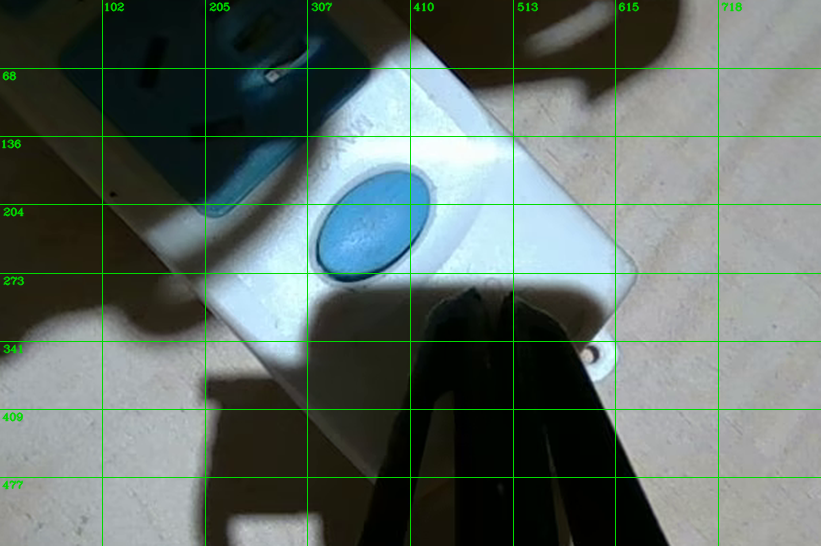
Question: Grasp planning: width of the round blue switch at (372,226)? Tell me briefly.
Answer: Just about 14 millimetres.

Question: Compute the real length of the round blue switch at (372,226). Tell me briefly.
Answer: 22 millimetres or so.

